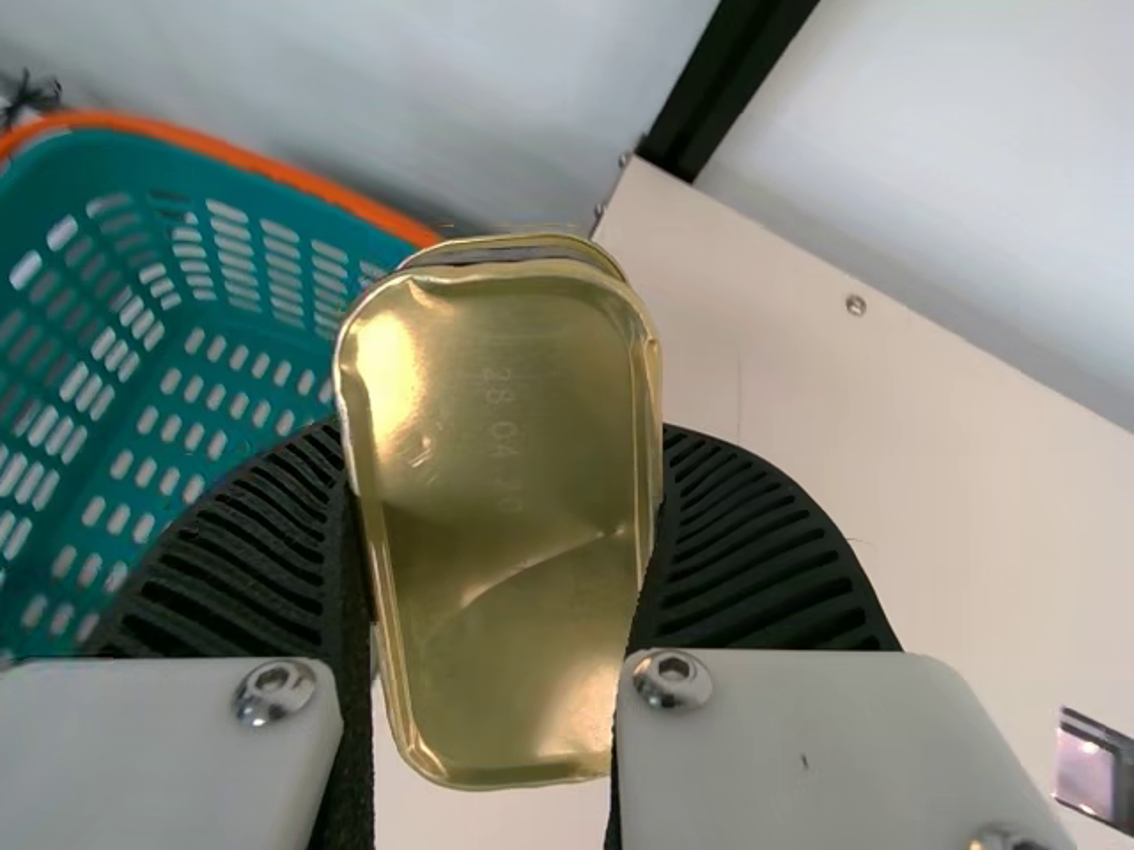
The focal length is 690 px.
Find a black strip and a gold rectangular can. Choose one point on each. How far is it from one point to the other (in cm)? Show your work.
Black strip: at (750, 34), depth: about 34.2 cm
Gold rectangular can: at (498, 367), depth: about 10.0 cm
Gap across the image: about 20.9 cm
Depth gap = 34.2 - 10.0 = 24.2 cm
Total distance = sqrt(gap across the image^2 + depth gap^2) = sqrt(20.9^2 + 24.2^2) = 32.0 cm
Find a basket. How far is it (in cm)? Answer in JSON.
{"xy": [183, 270], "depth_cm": 49.8}
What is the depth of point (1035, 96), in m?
0.35
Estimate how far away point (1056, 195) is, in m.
0.40
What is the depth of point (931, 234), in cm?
45.3
